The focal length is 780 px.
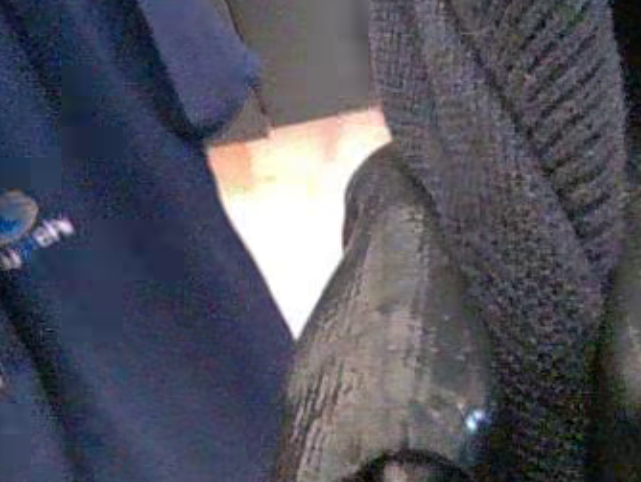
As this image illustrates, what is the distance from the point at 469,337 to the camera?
0.06 meters

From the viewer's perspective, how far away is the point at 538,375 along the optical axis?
0.06 m

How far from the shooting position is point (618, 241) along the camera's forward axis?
6.3cm

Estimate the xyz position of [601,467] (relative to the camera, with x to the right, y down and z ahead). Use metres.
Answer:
(0.021, 0.017, 0.057)

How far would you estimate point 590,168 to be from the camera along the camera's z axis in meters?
0.06

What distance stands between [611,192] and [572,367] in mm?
14

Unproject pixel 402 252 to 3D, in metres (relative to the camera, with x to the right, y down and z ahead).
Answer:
(0.007, 0.001, 0.062)

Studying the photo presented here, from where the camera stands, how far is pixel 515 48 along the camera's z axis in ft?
0.19

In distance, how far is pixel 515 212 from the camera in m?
0.06

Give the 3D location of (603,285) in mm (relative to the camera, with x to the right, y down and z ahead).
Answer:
(23, 4, 61)

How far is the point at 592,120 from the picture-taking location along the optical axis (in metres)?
0.06

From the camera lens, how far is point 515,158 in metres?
0.06

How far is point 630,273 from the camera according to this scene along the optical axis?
2.39 inches
